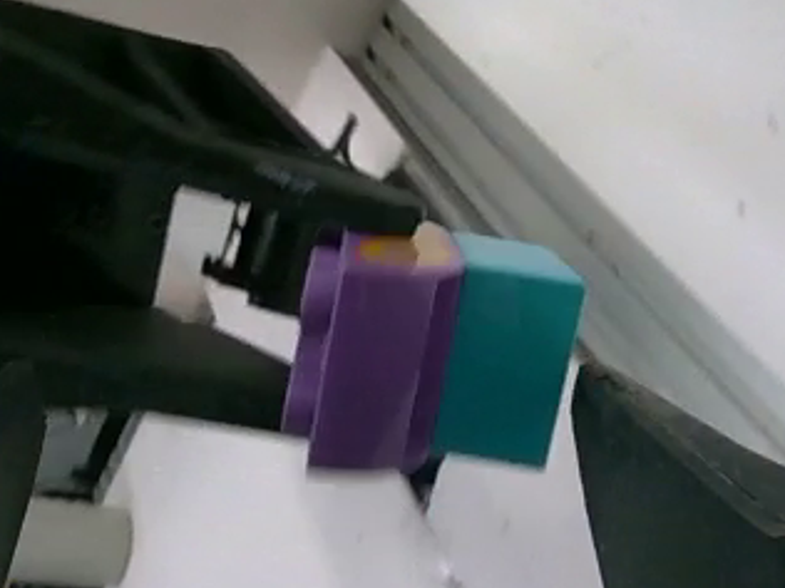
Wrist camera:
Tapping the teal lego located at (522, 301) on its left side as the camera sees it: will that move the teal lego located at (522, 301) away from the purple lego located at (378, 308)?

Yes.

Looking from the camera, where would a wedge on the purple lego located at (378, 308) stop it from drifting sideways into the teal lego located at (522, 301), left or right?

Right.

